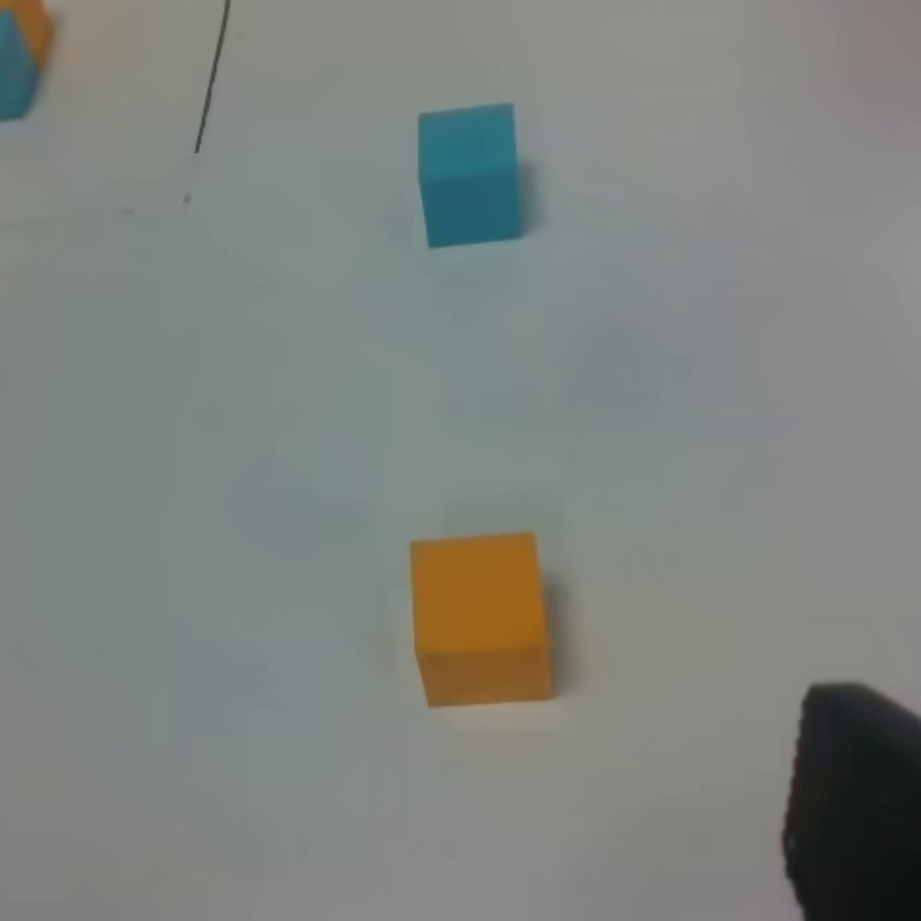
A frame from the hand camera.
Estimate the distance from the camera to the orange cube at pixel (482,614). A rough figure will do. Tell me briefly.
Roughly 35 cm from the viewpoint.

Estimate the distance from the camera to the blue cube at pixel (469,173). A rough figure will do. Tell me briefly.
Roughly 47 cm from the viewpoint.

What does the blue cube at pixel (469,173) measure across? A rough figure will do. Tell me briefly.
Close to 4 cm.

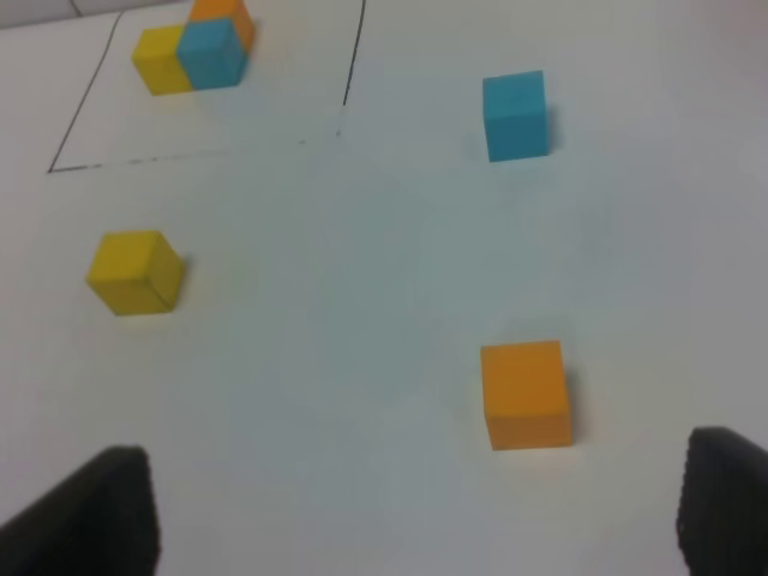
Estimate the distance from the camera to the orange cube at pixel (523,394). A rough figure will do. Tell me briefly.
Roughly 35 cm from the viewpoint.

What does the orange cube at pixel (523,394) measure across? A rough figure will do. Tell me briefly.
Close to 4 cm.

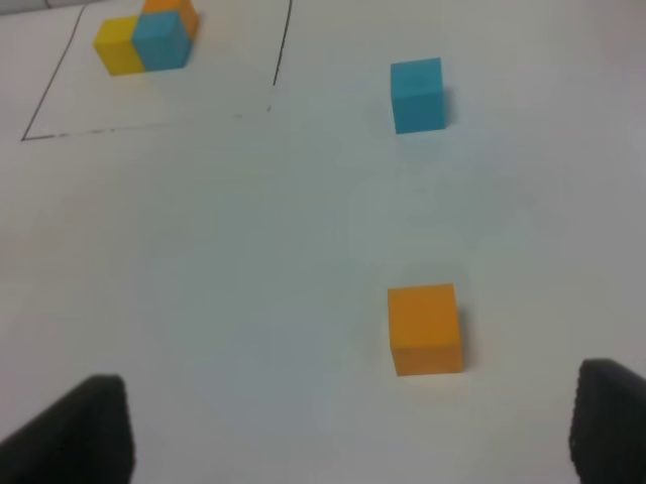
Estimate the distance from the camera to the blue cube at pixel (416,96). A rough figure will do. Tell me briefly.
Roughly 47 cm from the viewpoint.

